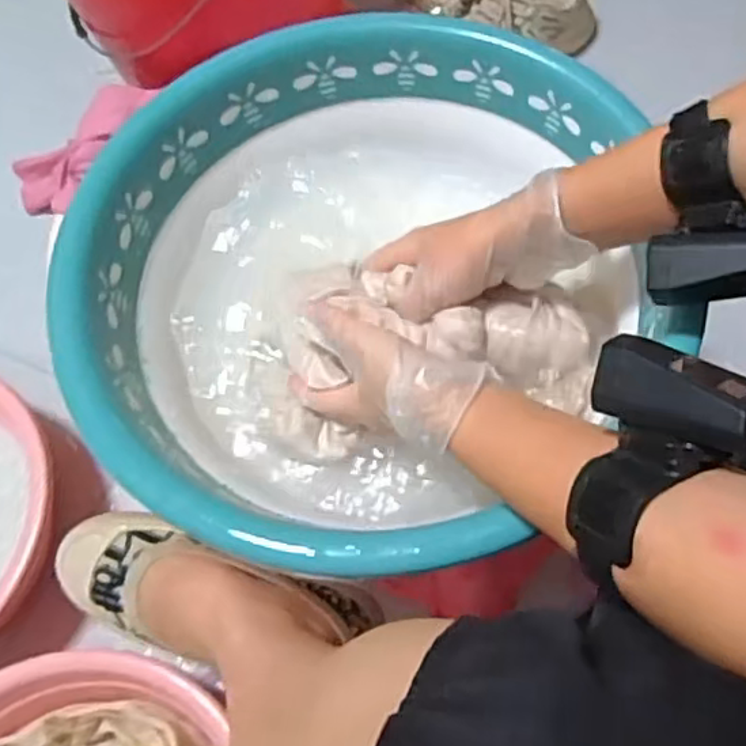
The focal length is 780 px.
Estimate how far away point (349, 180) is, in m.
0.449
